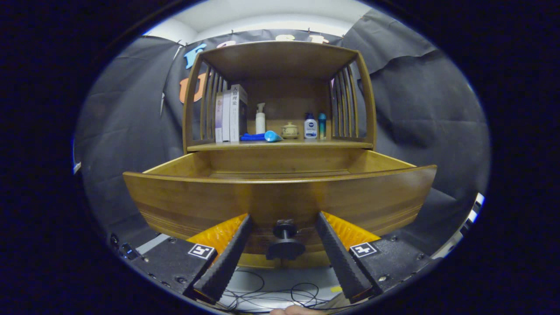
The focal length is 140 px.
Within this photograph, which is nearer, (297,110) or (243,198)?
(243,198)

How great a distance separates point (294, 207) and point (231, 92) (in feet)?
1.811

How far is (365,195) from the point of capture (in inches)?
5.44

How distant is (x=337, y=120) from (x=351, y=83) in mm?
215

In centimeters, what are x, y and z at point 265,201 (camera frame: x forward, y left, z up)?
(13.3, 1.8, -4.9)

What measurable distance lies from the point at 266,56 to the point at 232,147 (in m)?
0.392

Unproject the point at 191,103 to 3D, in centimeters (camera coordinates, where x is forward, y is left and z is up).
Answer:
(32.5, 28.2, 19.5)

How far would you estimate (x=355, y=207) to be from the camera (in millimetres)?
141

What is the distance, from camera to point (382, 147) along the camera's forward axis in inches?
29.99

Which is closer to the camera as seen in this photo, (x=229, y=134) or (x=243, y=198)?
(x=243, y=198)

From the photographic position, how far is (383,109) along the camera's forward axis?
699 mm

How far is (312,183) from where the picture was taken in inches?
5.12

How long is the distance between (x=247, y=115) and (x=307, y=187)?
61.4 cm

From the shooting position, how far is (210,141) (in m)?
0.481

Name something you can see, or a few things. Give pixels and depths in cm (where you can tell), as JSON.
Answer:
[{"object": "spray bottle", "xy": [260, 118], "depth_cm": 60.2}, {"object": "dark drawer knob", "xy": [285, 243]}, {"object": "blue cloth", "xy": [253, 137], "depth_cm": 53.0}, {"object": "small jar", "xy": [289, 130], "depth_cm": 59.7}, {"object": "countertop", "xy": [227, 145], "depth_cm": 33.7}]

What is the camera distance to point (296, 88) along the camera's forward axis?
63.1 centimetres

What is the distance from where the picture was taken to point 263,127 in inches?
24.00
